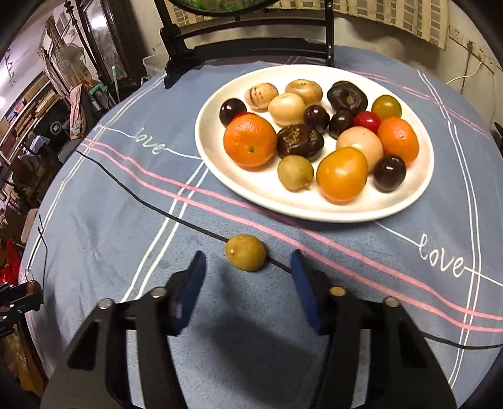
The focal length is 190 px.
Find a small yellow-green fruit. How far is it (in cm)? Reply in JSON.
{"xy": [245, 256], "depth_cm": 12.1}
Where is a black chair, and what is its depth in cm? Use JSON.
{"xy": [241, 51], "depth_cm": 30.5}
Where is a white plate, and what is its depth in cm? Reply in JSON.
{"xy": [220, 176], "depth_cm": 13.8}
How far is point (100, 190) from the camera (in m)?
0.210
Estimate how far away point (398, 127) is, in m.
0.121
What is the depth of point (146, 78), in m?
1.014
